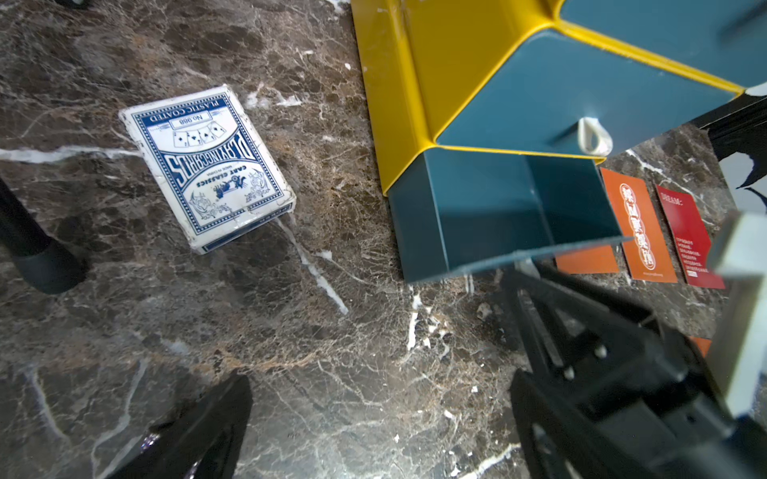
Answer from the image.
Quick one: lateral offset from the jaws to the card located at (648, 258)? Right by 13.8 inches.
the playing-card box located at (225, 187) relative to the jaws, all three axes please Left by 3.7 inches, up by 1.4 inches, forward by 3.9 inches.
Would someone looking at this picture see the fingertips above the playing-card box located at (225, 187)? No.
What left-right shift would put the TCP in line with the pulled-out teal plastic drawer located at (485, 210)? Right by 4.1 inches.
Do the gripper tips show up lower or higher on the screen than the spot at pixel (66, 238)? Lower.
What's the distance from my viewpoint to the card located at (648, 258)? 13.6 inches.
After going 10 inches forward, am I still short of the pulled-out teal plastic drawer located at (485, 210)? No.
